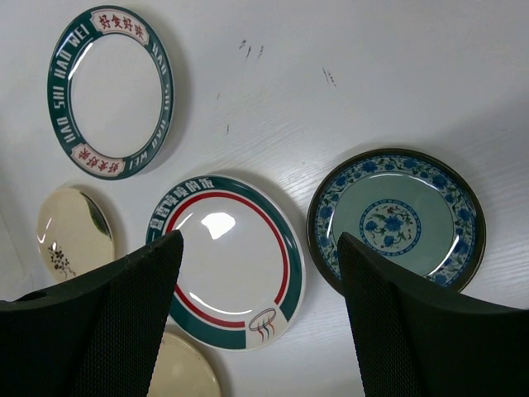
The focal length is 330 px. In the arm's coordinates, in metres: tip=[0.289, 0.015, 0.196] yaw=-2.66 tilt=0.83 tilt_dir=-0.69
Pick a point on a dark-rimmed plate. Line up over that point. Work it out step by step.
Dark-rimmed plate: pixel (111, 92)
Going straight down, the gripper lands at: (338, 195)
Error right in the picture ≈ -0.281 m
Error up in the picture ≈ 0.116 m
Picture right, in the arm's axes = (cos(yaw), sin(yaw)) = (cos(-2.66), sin(-2.66)) = (-0.886, -0.463)
Picture up, in the arm's axes = (-sin(yaw), cos(yaw)) = (0.463, -0.886)
Move = error right · picture right + error up · picture up = -0.281 · (-0.886, -0.463) + 0.116 · (0.463, -0.886) = (0.303, 0.027) m
New position = tip + move = (0.289, 0.015) + (0.303, 0.027) = (0.592, 0.042) m
Length of the move = √(0.303² + 0.027²) = 0.304 m
Lined up before moving (within 0.02 m)? 0.304 ≥ 0.02, so no
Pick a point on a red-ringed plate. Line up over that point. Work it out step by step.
Red-ringed plate: pixel (227, 260)
Going straight down, the gripper lands at: (338, 195)
Error right in the picture ≈ -0.123 m
Error up in the picture ≈ -0.080 m
Picture right, in the arm's axes = (cos(yaw), sin(yaw)) = (cos(-2.66), sin(-2.66)) = (-0.886, -0.463)
Picture up, in the arm's axes = (-sin(yaw), cos(yaw)) = (0.463, -0.886)
Move = error right · picture right + error up · picture up = -0.123 · (-0.886, -0.463) + (-0.080) · (0.463, -0.886) = (0.072, 0.128) m
New position = tip + move = (0.289, 0.015) + (0.072, 0.128) = (0.361, 0.143) m
Length of the move = √(0.072² + 0.128²) = 0.147 m
Lined up before moving (within 0.02 m)? 0.147 ≥ 0.02, so no
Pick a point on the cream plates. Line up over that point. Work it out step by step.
Cream plates: pixel (70, 232)
Going straight down, the gripper lands at: (338, 195)
Error right in the picture ≈ -0.380 m
Error up in the picture ≈ -0.071 m
Picture right, in the arm's axes = (cos(yaw), sin(yaw)) = (cos(-2.66), sin(-2.66)) = (-0.886, -0.463)
Picture up, in the arm's axes = (-sin(yaw), cos(yaw)) = (0.463, -0.886)
Move = error right · picture right + error up · picture up = -0.380 · (-0.886, -0.463) + (-0.071) · (0.463, -0.886) = (0.304, 0.239) m
New position = tip + move = (0.289, 0.015) + (0.304, 0.239) = (0.593, 0.254) m
Length of the move = √(0.304² + 0.239²) = 0.387 m
Lined up before moving (within 0.02 m)? 0.387 ≥ 0.02, so no
